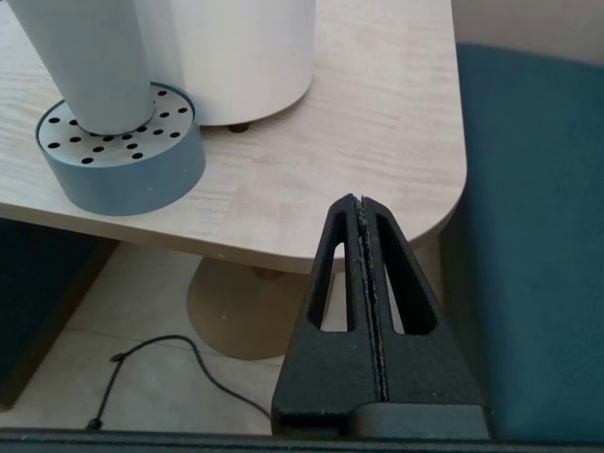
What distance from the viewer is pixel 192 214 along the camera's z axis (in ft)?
1.057

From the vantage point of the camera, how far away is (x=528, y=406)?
0.503 metres

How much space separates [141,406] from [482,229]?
0.795 metres

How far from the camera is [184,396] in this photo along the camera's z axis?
0.897m

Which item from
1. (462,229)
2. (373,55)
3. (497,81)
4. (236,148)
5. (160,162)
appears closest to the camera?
(160,162)

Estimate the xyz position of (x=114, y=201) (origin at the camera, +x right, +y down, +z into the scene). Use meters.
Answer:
(-0.139, -0.018, 0.305)

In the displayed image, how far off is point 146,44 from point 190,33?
43 millimetres

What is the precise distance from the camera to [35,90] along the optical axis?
45.1 cm

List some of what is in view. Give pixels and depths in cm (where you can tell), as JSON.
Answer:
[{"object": "cable", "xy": [177, 338]}, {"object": "drip tray", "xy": [120, 156], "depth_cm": 29.4}, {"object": "cup", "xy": [92, 62], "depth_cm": 27.1}]

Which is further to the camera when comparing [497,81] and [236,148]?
[497,81]

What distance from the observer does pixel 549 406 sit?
500mm

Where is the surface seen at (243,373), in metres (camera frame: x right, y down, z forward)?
(-0.135, 0.340, 0.940)

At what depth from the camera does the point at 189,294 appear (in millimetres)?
1071

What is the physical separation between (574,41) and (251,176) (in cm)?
134.0

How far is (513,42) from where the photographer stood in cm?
124.0

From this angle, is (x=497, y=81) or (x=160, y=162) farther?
(x=497, y=81)

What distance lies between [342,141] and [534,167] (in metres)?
0.628

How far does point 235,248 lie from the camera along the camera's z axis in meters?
0.302
